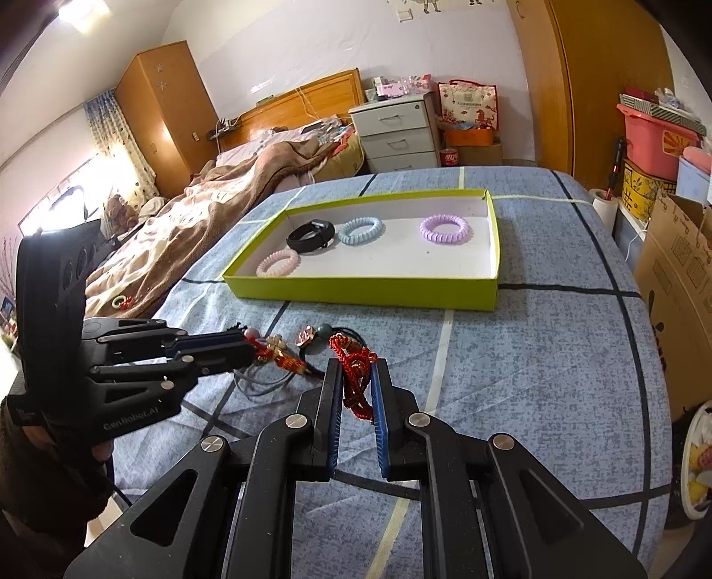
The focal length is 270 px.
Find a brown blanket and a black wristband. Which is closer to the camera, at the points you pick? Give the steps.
Brown blanket: at (169, 254), depth ≈ 67.7 cm
Black wristband: at (322, 230), depth ≈ 33.1 cm
Compare the depths: 33.1 < 67.7
Closer to the camera: black wristband
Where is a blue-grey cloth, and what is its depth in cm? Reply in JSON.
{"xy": [562, 369], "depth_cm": 13.6}
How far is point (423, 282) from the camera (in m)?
0.191
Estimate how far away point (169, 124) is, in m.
1.548
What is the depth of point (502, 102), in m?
1.167
